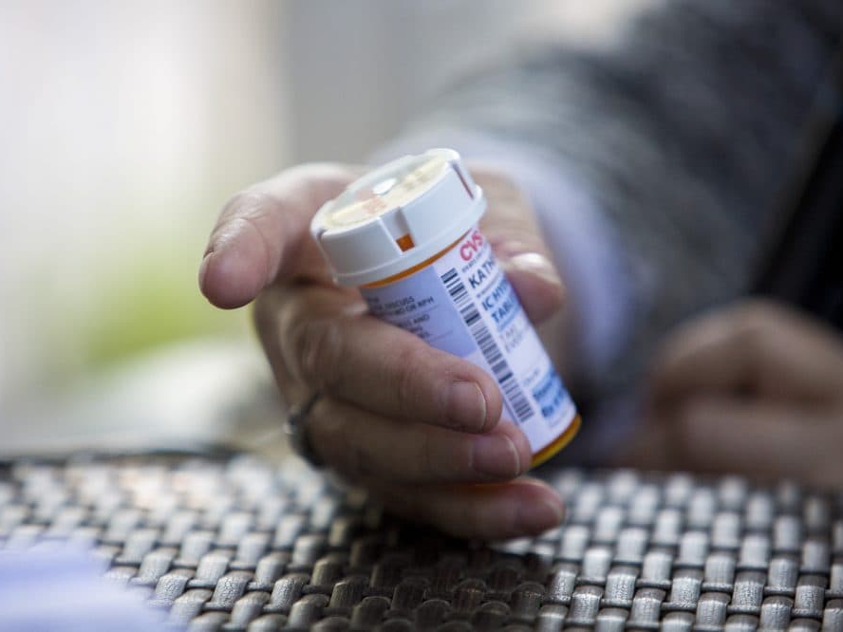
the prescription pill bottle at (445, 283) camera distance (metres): 0.309
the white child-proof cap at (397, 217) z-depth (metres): 0.306
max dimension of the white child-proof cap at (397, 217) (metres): 0.036
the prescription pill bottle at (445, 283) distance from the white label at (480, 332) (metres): 0.015
